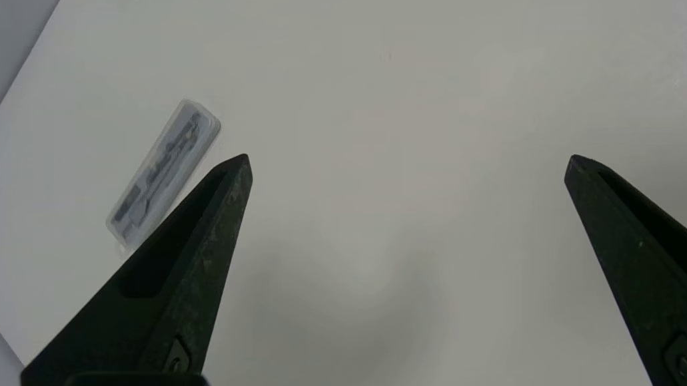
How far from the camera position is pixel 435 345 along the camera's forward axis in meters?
0.27

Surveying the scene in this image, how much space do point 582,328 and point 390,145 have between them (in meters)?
0.16

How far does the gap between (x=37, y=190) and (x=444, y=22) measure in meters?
0.40

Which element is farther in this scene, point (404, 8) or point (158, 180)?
point (158, 180)

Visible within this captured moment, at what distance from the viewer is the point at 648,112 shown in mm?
231

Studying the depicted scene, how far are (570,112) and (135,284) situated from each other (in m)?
0.25

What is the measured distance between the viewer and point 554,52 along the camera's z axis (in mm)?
252

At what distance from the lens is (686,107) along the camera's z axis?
224 millimetres

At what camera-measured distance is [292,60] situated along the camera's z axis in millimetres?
323

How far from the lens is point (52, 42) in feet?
1.40

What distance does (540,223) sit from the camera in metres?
0.25

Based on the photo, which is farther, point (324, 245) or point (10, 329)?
point (10, 329)

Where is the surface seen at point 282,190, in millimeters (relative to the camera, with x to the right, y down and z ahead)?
(-44, -2, 320)

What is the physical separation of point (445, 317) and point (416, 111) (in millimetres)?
135

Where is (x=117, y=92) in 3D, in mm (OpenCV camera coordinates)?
(-199, -89, 390)

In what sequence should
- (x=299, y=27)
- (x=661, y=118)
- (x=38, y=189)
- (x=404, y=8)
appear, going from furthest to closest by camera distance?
(x=38, y=189)
(x=299, y=27)
(x=404, y=8)
(x=661, y=118)

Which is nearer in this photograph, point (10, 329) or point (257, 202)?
point (257, 202)

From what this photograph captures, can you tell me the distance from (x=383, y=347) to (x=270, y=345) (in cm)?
8.5

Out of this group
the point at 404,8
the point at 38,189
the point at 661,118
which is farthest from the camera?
the point at 38,189

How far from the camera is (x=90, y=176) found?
1.300 feet

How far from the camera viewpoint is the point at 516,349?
0.25 metres

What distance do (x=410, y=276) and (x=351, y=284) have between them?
4.2 centimetres

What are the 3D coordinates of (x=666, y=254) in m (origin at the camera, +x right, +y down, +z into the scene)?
(0.065, 0.012, 0.081)
